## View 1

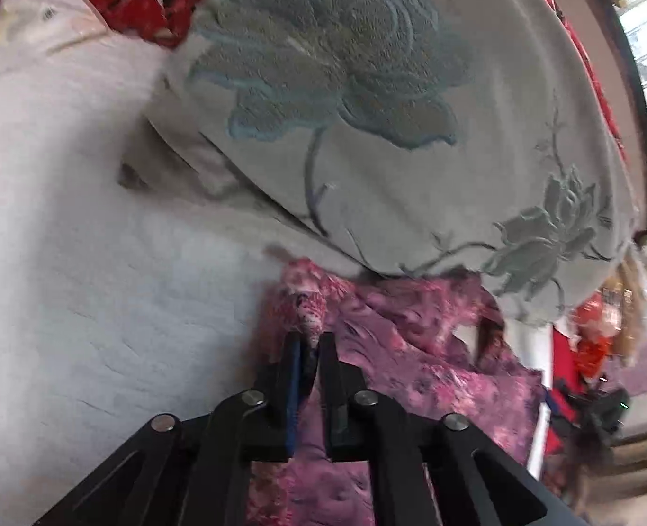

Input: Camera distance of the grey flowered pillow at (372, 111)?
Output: about 0.139 metres
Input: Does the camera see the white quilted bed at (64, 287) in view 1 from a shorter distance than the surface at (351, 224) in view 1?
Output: yep
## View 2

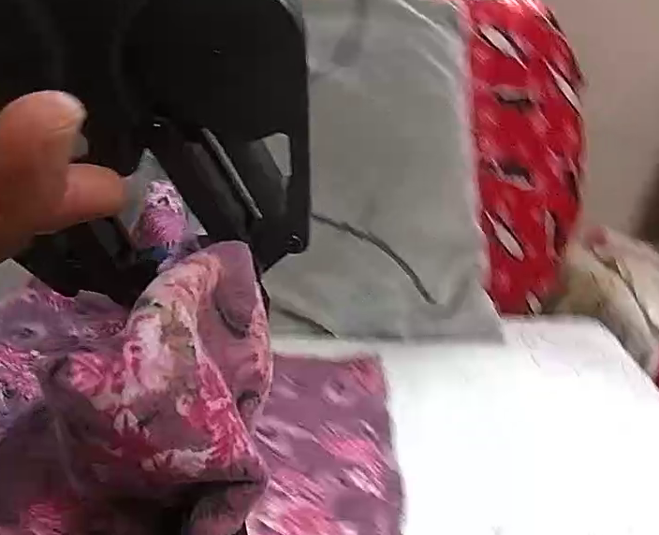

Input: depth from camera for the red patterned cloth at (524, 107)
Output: about 0.520 metres
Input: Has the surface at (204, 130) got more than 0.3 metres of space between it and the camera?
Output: nope
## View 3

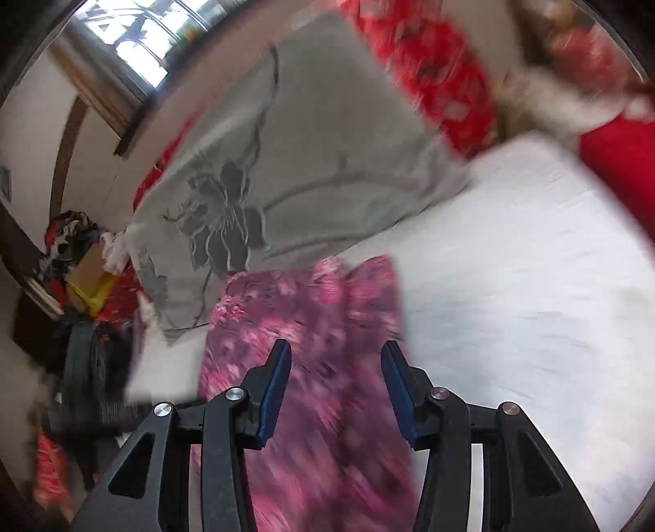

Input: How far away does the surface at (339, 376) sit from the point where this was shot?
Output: about 0.169 metres
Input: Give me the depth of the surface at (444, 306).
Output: about 0.186 metres
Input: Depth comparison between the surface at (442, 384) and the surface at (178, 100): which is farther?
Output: the surface at (178, 100)
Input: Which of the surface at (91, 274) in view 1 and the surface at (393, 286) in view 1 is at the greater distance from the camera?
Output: the surface at (393, 286) in view 1
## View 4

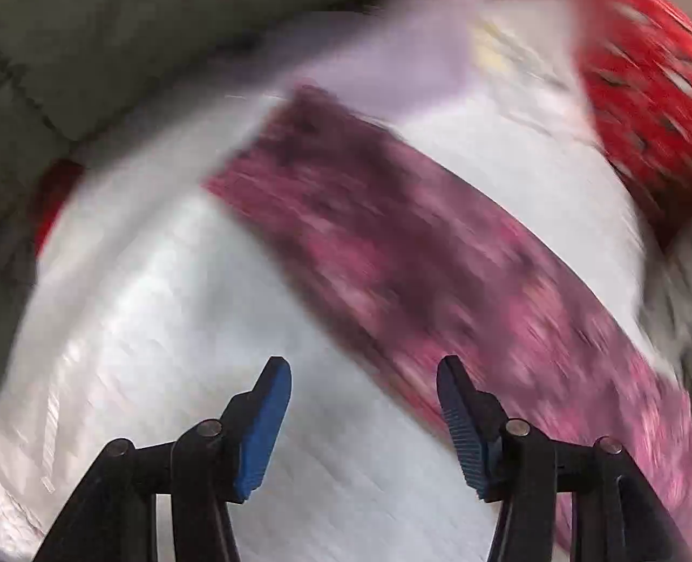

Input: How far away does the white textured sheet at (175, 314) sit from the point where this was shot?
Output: about 0.122 metres
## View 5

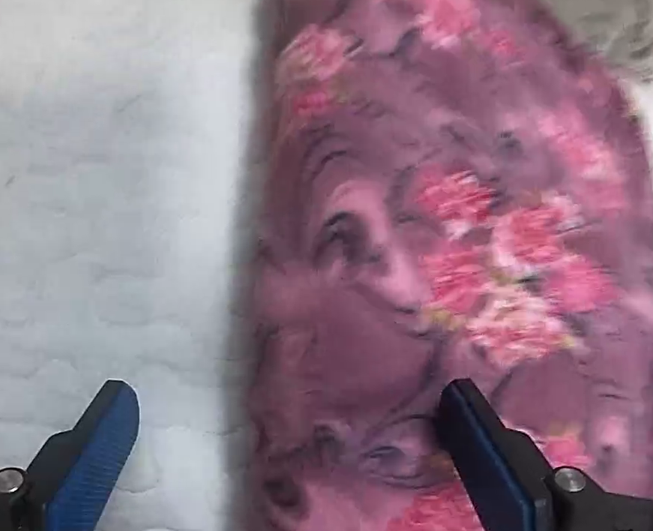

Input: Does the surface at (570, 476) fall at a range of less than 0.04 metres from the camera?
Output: nope
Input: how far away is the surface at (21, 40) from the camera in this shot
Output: about 0.154 metres
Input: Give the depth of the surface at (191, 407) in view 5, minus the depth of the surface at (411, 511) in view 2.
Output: -0.118 metres
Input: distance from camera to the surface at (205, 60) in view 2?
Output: about 0.120 metres
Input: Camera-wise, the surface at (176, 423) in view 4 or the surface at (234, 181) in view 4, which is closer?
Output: the surface at (176, 423) in view 4
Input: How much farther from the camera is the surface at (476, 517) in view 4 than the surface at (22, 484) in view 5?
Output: 0.055 metres
